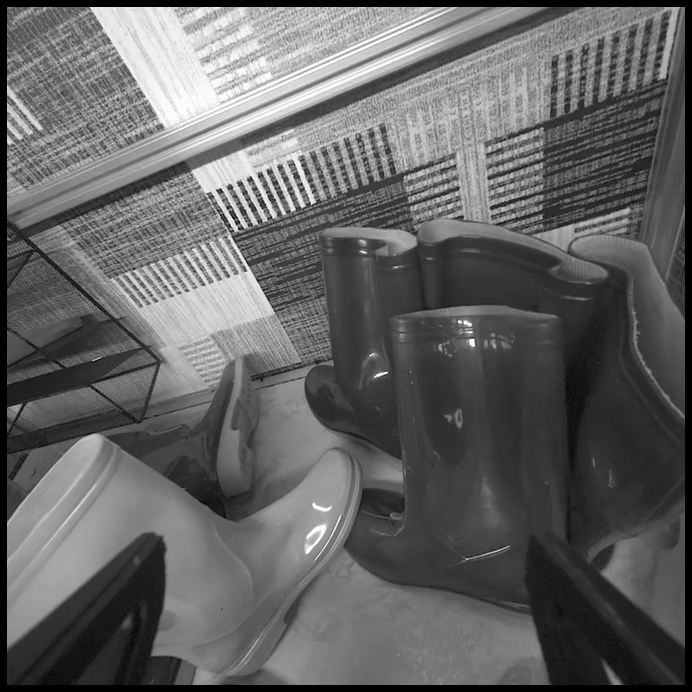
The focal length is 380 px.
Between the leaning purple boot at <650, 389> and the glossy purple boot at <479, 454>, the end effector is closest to the leaning purple boot.
